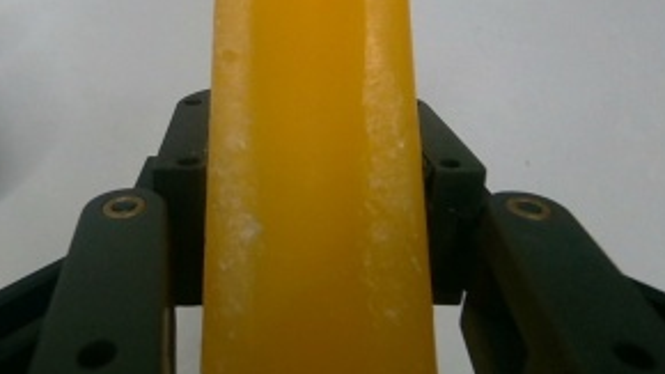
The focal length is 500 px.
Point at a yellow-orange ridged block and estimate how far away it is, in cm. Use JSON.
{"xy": [317, 338], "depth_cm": 6.8}
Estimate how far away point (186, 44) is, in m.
0.22
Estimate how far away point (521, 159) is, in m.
0.21
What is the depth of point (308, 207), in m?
0.07
